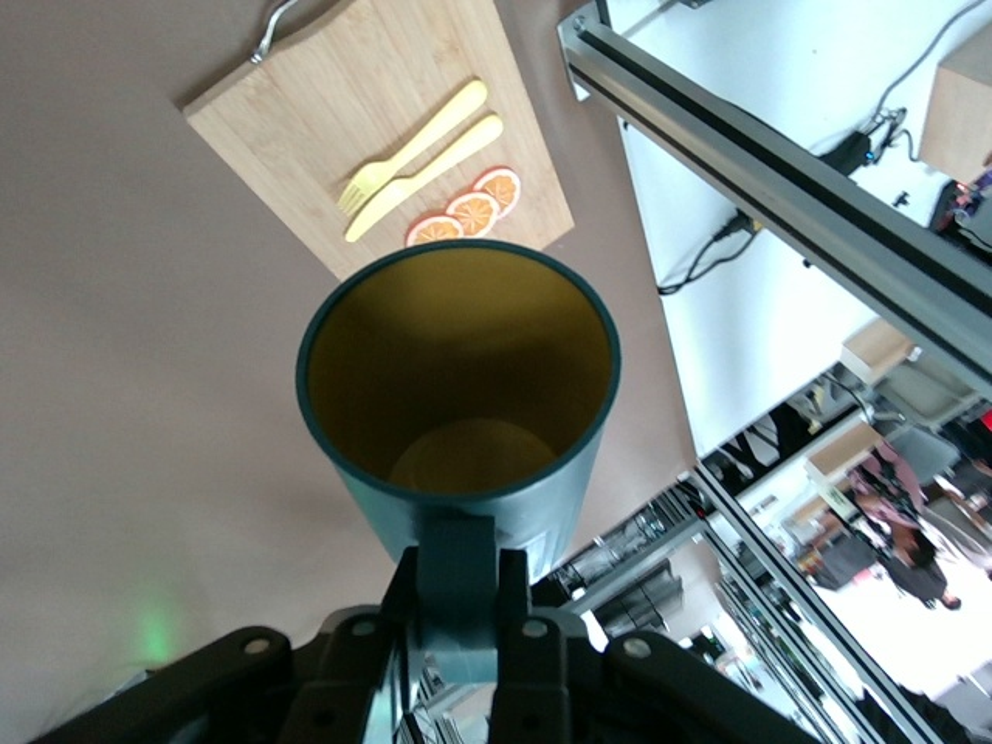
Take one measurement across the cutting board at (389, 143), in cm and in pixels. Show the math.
Actual size ≈ 24.6 cm
Edges: (256, 192), (526, 94)
Size in pixels = √((526 − 256)² + (192 − 94)²) = 287 px
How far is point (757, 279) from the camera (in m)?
1.025
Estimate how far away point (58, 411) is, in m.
0.541
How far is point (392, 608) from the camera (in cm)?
12.8
